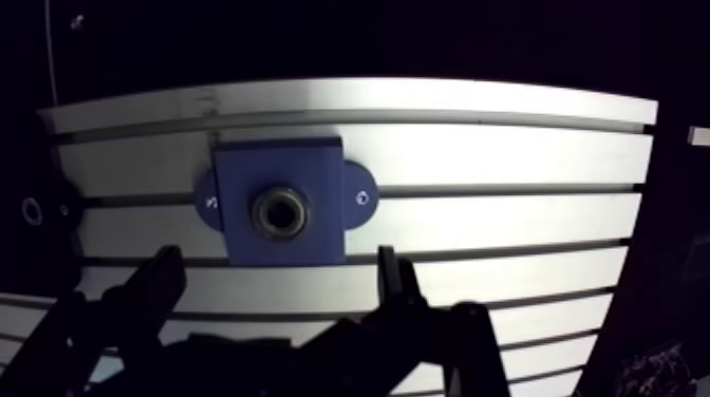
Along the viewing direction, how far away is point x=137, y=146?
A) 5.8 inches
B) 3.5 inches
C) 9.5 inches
C

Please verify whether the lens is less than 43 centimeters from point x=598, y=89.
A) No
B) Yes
B

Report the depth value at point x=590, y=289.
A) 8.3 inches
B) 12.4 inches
B

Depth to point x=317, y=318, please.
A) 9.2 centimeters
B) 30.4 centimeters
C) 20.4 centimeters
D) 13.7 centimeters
B

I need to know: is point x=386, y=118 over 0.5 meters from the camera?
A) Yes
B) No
B

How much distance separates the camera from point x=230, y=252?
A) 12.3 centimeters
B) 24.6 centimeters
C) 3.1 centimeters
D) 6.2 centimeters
B

